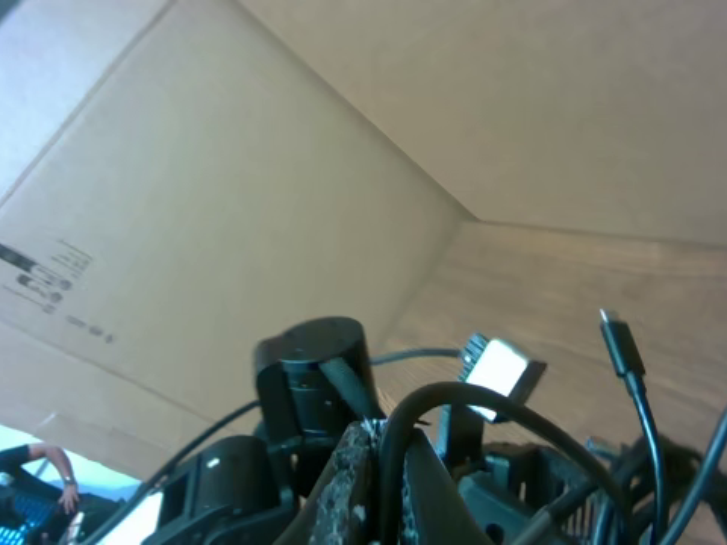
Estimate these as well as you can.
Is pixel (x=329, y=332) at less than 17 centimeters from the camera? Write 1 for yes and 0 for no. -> 0
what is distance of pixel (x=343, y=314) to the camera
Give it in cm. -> 98.2 centimeters.
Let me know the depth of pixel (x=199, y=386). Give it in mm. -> 916 millimeters.
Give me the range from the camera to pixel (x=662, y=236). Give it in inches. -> 22.1 inches.
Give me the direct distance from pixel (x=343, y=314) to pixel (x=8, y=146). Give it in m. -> 0.605 meters.
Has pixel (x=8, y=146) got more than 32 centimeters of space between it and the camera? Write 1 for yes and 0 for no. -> 1
